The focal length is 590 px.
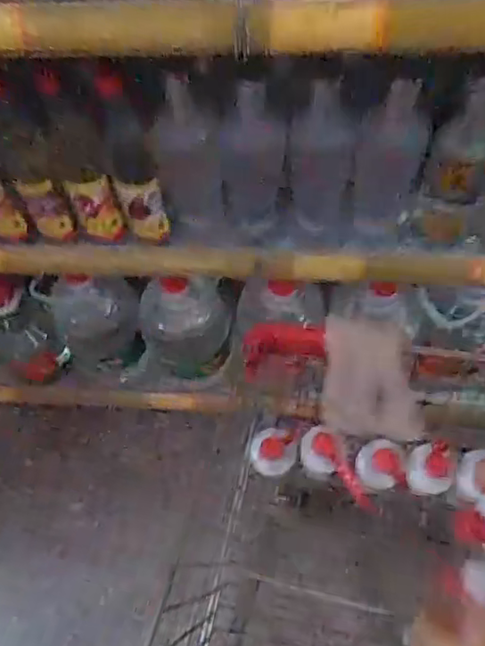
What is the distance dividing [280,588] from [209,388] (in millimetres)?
418

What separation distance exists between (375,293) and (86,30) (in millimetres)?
558

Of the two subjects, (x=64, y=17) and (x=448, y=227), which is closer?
(x=64, y=17)

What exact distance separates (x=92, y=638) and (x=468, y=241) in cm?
96.1

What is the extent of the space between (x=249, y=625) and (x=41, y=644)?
0.597 metres

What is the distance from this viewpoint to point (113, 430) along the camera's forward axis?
122.8cm

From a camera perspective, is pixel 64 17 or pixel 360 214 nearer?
pixel 64 17

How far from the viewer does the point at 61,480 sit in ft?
3.866

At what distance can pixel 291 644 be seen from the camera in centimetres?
69.5

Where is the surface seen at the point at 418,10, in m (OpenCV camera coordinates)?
(0.138, -0.245, 0.456)

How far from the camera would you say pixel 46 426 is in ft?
3.917

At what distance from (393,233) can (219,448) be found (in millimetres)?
663

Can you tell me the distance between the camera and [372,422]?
2.229 ft

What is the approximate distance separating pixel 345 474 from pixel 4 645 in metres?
0.821

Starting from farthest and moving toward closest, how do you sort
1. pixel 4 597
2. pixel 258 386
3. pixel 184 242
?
pixel 4 597, pixel 184 242, pixel 258 386

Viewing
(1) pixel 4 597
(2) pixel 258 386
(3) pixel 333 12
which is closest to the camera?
(3) pixel 333 12

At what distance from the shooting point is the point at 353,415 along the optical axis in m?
0.683

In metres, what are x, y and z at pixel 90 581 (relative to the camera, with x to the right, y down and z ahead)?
(-0.293, 0.498, 1.134)

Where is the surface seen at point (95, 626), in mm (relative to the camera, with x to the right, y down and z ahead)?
(-276, 572, 1110)

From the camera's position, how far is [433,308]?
0.889m

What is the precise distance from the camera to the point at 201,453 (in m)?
1.249

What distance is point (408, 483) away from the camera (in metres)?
0.657

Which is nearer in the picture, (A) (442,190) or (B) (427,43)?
(B) (427,43)
